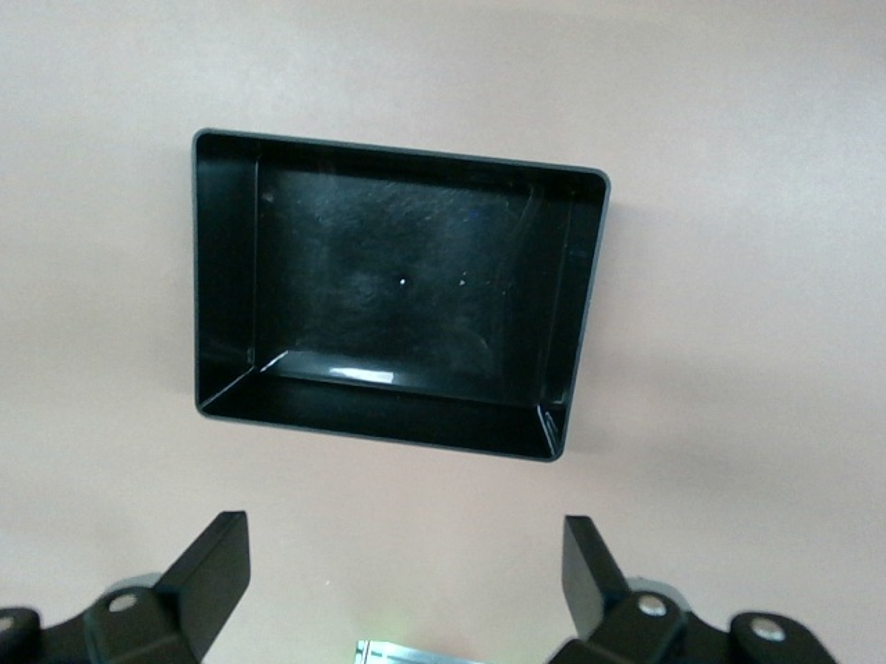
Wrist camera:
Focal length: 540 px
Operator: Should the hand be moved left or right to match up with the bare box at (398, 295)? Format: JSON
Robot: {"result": "left"}
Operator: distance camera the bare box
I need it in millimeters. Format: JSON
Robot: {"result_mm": 528}
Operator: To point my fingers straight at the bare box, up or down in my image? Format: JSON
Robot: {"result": "up"}
